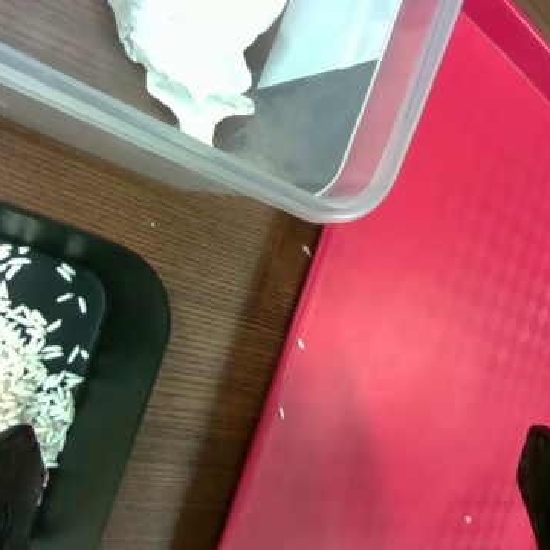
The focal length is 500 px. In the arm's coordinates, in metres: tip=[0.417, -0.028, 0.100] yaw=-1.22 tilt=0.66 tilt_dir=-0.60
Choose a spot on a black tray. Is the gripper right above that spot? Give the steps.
Black tray: at (133, 338)
Where the gripper would land: (163, 366)
Offset right in the picture ≈ -0.004 m
Offset up in the picture ≈ 0.006 m
Picture right, in the arm's axes = (cos(yaw), sin(yaw)) = (cos(-1.22), sin(-1.22)) = (0.344, -0.939)
Picture up, in the arm's axes = (-sin(yaw), cos(yaw)) = (0.939, 0.344)
Move = offset right × picture right + offset up × picture up = -0.004 × (0.344, -0.939) + 0.006 × (0.939, 0.344) = (0.004, 0.006) m
Goal = tip + move = (0.417, -0.028) + (0.004, 0.006) = (0.421, -0.022) m
Distance to move = √(0.004² + 0.006²) = 0.007 m
Lined up (within 0.02 m)? 0.007 < 0.02, so yes
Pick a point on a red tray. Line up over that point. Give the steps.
Red tray: at (459, 321)
Where the gripper would land: (163, 366)
Offset right in the picture ≈ 0.194 m
Offset up in the picture ≈ -0.012 m, ignoring height (the point only appears above the landing spot because of the viewpoint)
Picture right, in the arm's axes = (cos(yaw), sin(yaw)) = (cos(-1.22), sin(-1.22)) = (0.344, -0.939)
Picture up, in the arm's axes = (-sin(yaw), cos(yaw)) = (0.939, 0.344)
Move = offset right × picture right + offset up × picture up = 0.194 × (0.344, -0.939) + (-0.012) × (0.939, 0.344) = (0.055, -0.186) m
Goal = tip + move = (0.417, -0.028) + (0.055, -0.186) = (0.472, -0.214) m
Distance to move = √(0.055² + (-0.186)²) = 0.194 m
Already lined up (within 0.02 m)? 0.194 ≥ 0.02, so no
